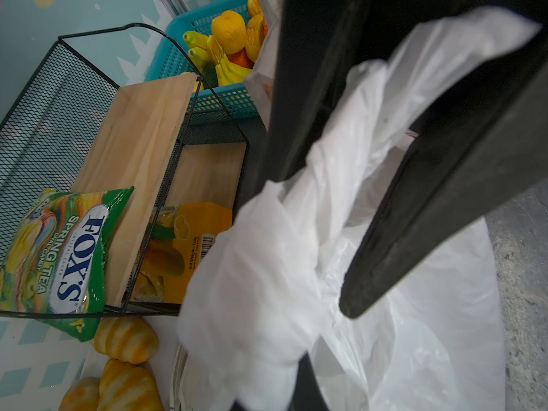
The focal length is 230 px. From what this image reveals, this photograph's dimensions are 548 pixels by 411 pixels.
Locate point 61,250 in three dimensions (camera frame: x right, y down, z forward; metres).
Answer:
(-0.203, 0.040, 0.227)

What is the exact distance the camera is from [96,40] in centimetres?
41.5

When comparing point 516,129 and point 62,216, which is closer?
point 516,129

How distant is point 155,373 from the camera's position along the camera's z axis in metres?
0.360

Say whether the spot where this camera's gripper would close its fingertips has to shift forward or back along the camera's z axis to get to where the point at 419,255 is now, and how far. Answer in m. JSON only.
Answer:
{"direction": "back", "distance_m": 0.038}

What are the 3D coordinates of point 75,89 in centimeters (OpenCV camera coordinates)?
(-33.0, -18.2, 38.8)

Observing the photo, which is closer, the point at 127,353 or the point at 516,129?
the point at 516,129

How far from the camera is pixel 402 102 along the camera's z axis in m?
0.056

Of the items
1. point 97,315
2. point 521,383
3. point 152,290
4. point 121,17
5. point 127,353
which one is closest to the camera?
point 97,315

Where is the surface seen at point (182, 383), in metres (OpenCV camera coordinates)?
(-0.124, 0.225, 0.323)

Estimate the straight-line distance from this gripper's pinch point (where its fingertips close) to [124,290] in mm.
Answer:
211

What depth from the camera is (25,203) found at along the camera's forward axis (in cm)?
34.3

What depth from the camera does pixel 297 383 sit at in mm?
62

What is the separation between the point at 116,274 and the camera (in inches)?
9.47

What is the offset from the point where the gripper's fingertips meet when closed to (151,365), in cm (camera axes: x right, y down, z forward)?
(-18.9, 18.1, 27.1)

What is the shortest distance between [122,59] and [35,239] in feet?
1.248

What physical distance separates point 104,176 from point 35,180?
0.466ft

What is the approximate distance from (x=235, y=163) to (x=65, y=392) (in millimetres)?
423

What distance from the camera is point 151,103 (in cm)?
32.8

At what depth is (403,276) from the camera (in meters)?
0.061

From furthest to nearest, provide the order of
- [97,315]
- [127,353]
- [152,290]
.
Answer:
[127,353] → [152,290] → [97,315]

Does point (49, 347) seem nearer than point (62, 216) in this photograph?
No

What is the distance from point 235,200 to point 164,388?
0.283 meters

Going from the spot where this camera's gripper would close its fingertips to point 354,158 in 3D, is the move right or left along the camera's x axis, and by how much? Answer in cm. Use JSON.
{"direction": "right", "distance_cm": 2.0}

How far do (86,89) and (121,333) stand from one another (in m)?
0.384

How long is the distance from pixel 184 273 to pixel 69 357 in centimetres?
27.7

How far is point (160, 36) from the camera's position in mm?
534
